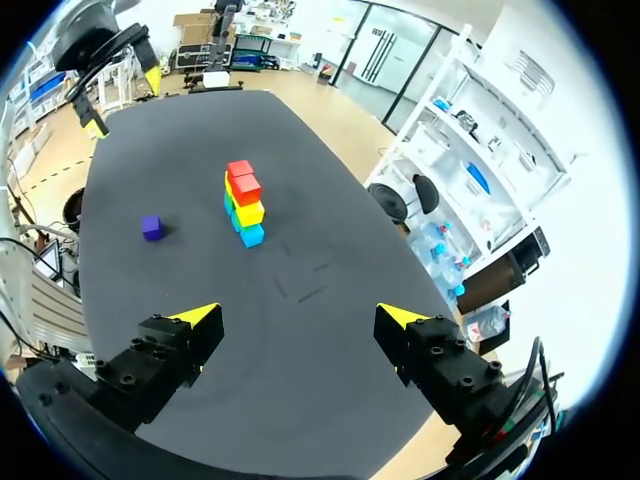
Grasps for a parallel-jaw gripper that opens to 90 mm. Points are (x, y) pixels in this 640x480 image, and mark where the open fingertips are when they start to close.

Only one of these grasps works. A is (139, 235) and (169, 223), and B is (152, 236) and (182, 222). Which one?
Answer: A

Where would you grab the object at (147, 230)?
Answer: [[141, 234], [168, 228]]

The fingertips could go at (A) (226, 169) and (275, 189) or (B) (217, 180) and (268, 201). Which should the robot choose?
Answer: B

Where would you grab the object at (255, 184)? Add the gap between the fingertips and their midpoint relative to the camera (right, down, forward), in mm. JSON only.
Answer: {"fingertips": [[221, 190], [266, 198]], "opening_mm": 68, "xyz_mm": [-89, -55, 292]}

